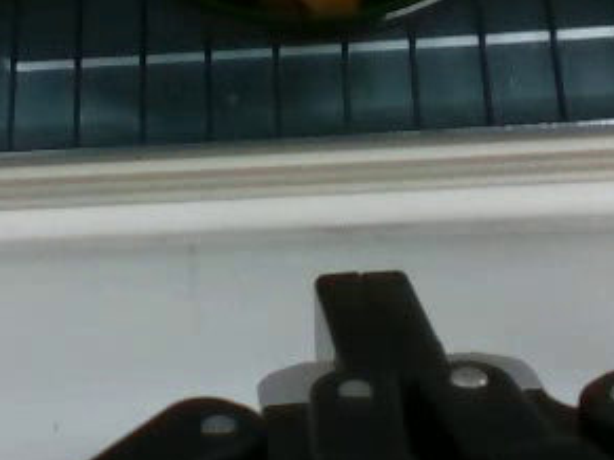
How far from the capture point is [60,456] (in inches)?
17.38

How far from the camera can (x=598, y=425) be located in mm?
146

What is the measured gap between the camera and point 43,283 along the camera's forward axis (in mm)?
471

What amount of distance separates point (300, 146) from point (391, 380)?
0.276 meters

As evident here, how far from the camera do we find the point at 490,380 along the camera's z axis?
15.0 cm

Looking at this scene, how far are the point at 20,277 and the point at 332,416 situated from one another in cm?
35.0

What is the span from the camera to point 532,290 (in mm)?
464

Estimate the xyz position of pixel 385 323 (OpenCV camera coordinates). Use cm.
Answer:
(1.0, 1.2, 16.9)

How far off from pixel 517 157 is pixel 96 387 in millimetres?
166

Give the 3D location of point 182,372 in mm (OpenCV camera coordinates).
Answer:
(-44, 51, 454)

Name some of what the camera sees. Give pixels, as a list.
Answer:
- wire rack (336, 64)

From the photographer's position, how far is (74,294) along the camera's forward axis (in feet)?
1.536

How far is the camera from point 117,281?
1.543 ft

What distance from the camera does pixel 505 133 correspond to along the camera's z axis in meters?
0.424

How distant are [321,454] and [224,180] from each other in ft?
0.967
